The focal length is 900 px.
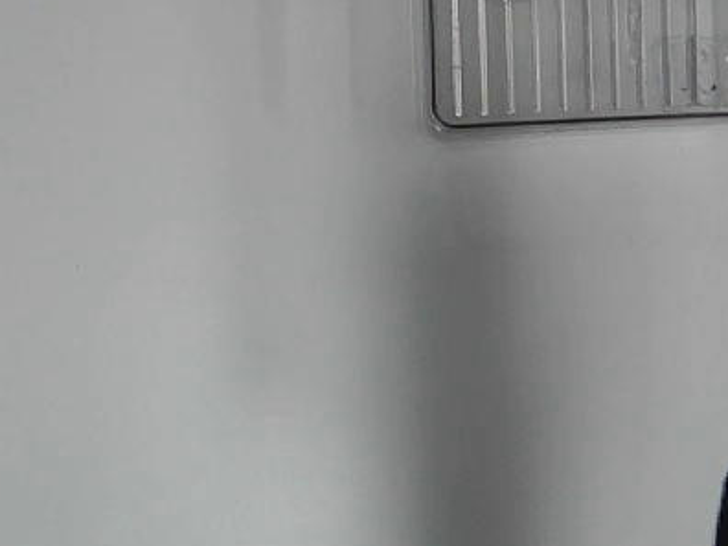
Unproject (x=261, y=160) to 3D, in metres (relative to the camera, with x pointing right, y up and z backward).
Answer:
(-0.043, 0.047, -0.383)

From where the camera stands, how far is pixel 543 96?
1.272 feet

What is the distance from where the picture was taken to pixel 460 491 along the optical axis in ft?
1.251

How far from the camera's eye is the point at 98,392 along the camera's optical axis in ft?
1.241

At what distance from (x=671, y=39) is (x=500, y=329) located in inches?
5.58

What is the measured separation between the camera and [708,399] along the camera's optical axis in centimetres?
38.6

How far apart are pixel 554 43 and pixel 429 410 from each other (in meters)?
0.164

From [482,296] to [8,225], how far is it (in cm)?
20.1

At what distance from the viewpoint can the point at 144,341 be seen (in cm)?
37.9

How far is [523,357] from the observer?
0.384m

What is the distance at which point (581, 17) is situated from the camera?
388 millimetres

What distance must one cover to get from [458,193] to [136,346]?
0.150 metres

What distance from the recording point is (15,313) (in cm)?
37.8

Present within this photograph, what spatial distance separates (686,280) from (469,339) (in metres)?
0.095

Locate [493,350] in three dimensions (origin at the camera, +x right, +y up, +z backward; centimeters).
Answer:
(5.5, -3.3, -38.4)

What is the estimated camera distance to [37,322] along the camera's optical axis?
1.241 feet

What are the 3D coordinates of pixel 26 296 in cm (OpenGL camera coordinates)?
(-14.1, -1.0, -37.9)

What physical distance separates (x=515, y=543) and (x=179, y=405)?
0.153 m
